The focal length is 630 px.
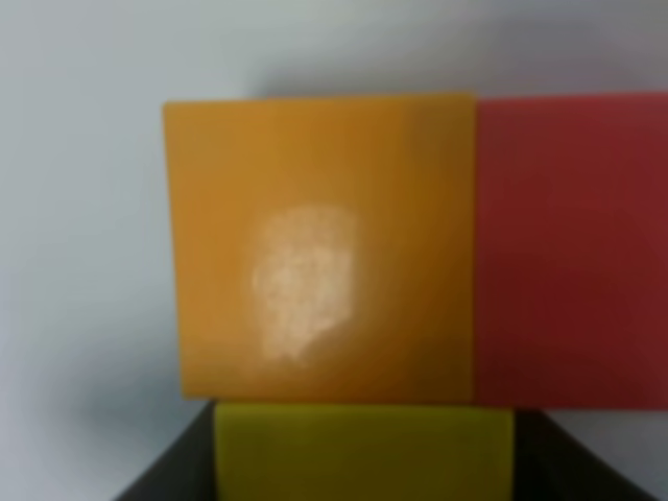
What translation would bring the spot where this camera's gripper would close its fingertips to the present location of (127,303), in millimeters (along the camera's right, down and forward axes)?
(-46, -19, 12)

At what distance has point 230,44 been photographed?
0.409 ft

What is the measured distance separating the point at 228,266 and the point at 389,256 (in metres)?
0.026

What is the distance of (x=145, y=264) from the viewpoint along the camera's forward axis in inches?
5.17

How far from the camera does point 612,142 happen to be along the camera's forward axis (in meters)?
0.095

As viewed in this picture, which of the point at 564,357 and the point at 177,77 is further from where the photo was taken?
the point at 177,77

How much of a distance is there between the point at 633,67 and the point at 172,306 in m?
0.100

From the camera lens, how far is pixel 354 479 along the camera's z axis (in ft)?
0.340

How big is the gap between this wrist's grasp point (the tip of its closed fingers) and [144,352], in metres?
0.046

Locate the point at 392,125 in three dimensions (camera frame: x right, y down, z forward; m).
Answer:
(0.009, -0.019, 0.096)

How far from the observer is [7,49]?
12.8 cm

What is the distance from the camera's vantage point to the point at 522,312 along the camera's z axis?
0.100 metres

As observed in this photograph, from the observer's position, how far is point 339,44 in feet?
0.403

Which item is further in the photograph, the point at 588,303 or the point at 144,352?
the point at 144,352

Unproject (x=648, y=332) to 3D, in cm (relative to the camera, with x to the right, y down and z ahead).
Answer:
(4.8, 1.2, 9.8)

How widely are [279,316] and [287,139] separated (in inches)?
1.11

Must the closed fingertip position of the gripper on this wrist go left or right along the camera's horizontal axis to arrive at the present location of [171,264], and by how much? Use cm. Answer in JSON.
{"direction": "left", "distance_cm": 3.6}

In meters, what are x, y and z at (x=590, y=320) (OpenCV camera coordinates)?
(0.039, 0.011, 0.099)

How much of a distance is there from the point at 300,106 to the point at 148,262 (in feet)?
0.177

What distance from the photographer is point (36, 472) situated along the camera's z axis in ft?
0.456

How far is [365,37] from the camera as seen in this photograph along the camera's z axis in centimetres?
12.2

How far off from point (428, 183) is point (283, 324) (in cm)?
3.2

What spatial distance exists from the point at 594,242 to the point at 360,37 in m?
0.058

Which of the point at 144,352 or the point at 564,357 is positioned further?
the point at 144,352
